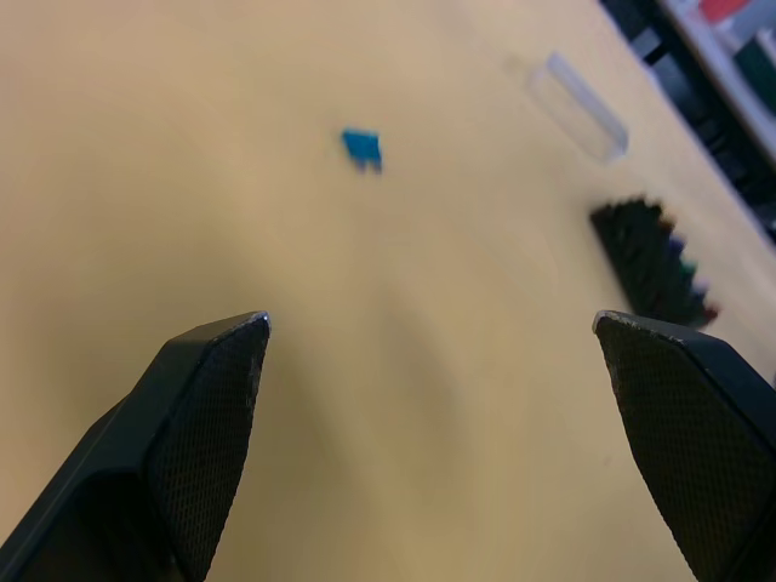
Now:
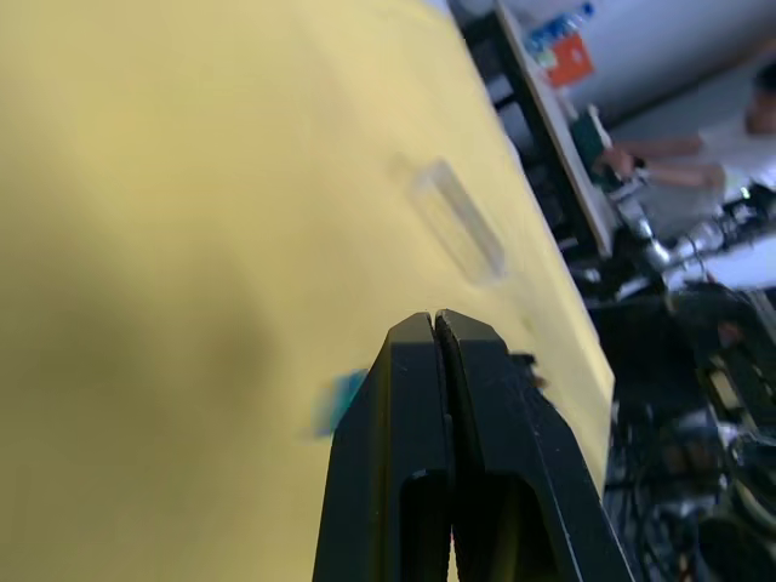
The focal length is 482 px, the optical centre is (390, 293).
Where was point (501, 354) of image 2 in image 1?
on the gripper
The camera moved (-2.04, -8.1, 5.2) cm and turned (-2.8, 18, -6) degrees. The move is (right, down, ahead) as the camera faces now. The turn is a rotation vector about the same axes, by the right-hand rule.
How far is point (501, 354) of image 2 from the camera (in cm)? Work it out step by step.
Same point in image 1: it moves with the camera, so can't triangulate
Depth by eye ≈ 7.4 cm
